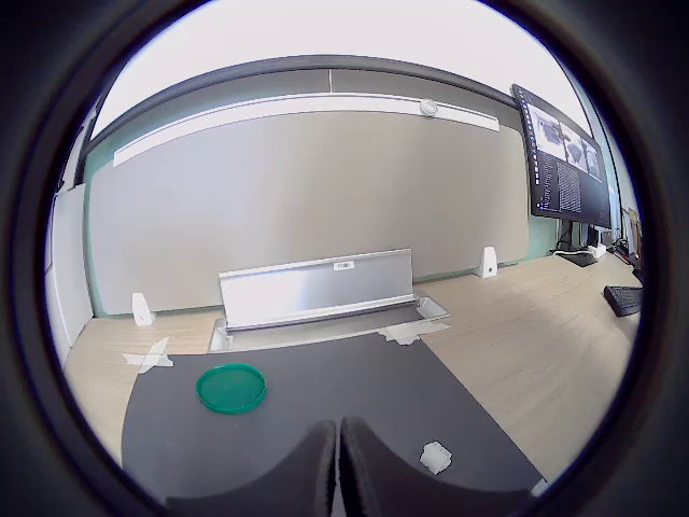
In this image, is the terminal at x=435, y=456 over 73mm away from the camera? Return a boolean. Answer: True
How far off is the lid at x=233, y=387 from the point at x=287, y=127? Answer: About 363mm.
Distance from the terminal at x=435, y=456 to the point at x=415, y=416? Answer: About 74mm.
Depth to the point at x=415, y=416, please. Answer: About 241mm.
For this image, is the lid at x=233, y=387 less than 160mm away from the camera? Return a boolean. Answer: False
